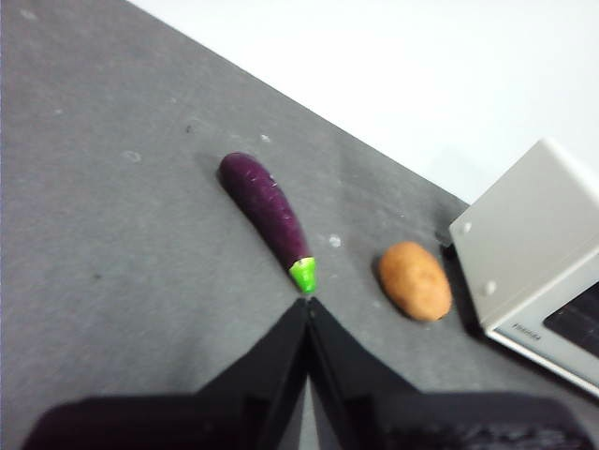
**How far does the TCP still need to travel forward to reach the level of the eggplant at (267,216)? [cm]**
Close to 27.8 centimetres.

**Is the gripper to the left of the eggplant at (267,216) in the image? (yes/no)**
No.

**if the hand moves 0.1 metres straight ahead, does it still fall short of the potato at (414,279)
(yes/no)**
Yes.

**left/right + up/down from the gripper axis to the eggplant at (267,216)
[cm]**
The gripper should go 3.9 centimetres to the left and 6.2 centimetres down.

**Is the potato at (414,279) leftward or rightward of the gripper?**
Right, judging by the image.

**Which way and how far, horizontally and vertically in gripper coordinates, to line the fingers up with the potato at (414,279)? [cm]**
In the gripper's own frame, pointing the fingers straight at the potato at (414,279) calls for a shift of 10.9 centimetres to the right and 13.3 centimetres down.

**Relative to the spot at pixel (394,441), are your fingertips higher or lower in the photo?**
In the photo, the fingertips appear higher than the spot at pixel (394,441).

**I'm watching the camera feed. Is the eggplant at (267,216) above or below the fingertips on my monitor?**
In the photo, the eggplant at (267,216) is above the fingertips.

